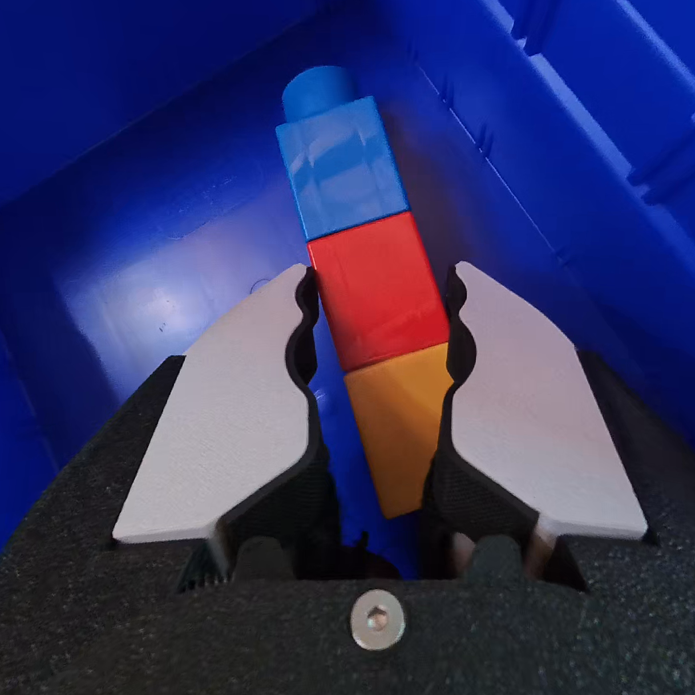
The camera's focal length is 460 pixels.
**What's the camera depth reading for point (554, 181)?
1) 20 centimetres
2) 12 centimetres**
2

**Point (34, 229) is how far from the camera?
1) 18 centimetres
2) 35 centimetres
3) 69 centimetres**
1

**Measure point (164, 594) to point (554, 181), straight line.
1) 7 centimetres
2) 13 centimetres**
2

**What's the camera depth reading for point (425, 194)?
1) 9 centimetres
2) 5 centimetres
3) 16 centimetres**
3

